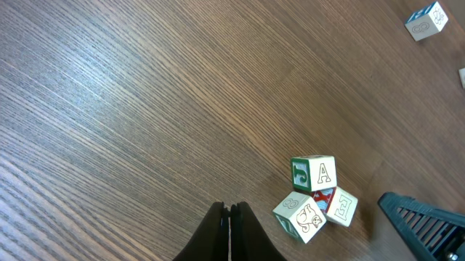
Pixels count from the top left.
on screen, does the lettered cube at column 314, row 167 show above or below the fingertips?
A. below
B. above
B.
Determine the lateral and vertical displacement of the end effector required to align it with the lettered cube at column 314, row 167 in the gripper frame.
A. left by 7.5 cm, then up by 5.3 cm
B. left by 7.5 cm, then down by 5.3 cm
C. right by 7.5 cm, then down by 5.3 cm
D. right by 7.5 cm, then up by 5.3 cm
C.
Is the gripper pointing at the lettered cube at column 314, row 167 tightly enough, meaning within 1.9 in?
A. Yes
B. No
B.
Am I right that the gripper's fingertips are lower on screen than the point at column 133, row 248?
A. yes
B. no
B.
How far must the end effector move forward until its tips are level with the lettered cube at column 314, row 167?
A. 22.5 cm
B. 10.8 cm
B.
